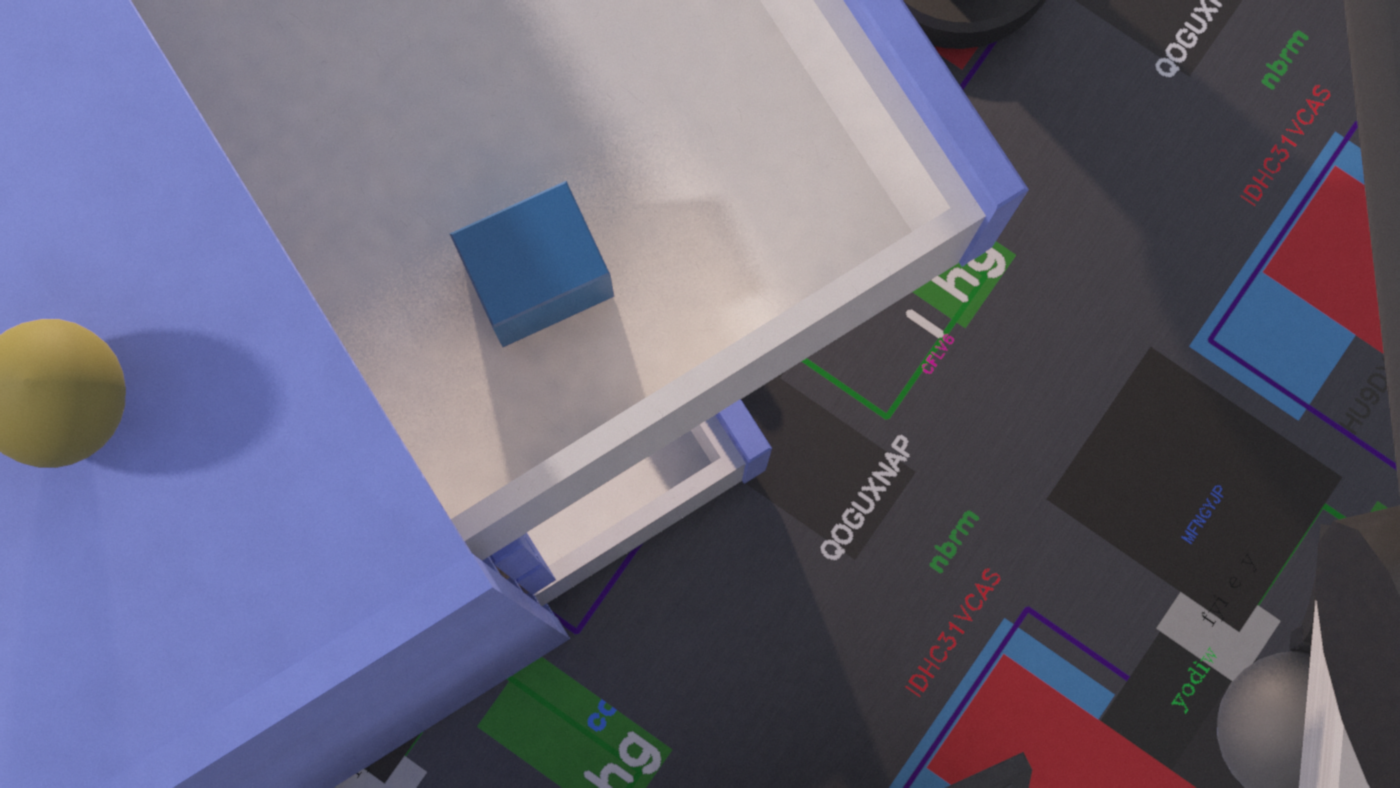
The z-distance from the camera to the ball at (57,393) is 0.63 m.
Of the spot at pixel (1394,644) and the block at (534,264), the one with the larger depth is the block at (534,264).
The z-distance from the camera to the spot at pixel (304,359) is 0.67 m.
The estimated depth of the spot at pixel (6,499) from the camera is 0.67 m.
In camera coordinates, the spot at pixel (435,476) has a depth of 0.77 m.
